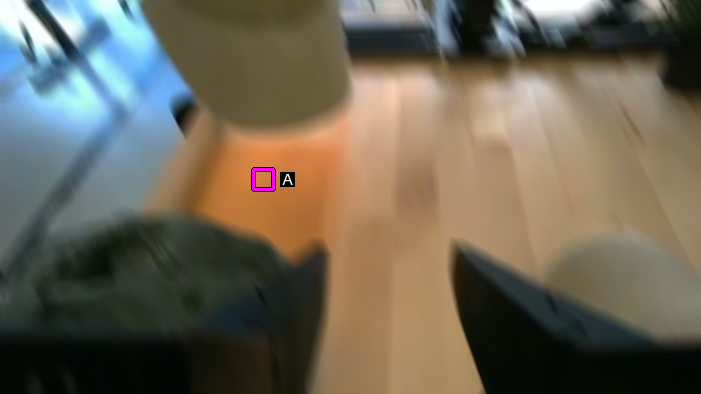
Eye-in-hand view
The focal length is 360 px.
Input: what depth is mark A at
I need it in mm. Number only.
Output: 438
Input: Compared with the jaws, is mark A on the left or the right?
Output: left
